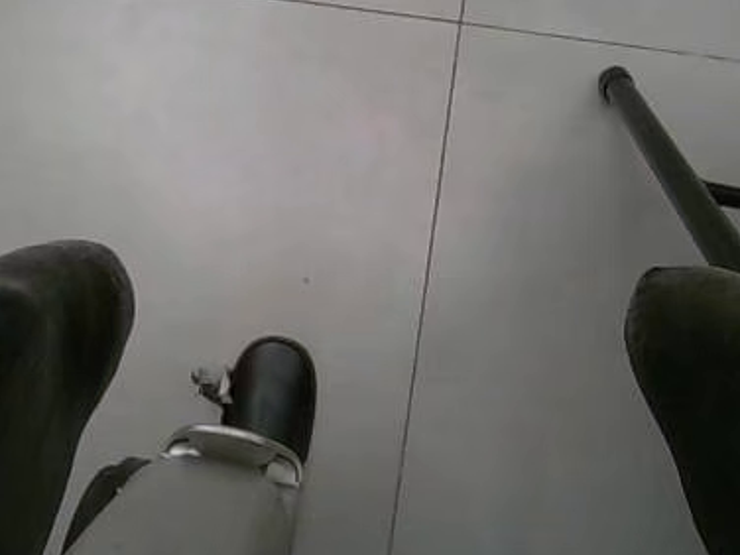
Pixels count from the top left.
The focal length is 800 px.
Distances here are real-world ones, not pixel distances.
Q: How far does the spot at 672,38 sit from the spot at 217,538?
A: Around 22.4 inches.
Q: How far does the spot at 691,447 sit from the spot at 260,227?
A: Around 22.2 inches.
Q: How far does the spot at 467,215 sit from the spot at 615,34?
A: Around 7.6 inches.
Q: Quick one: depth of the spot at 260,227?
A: Looks like 25.1 inches.
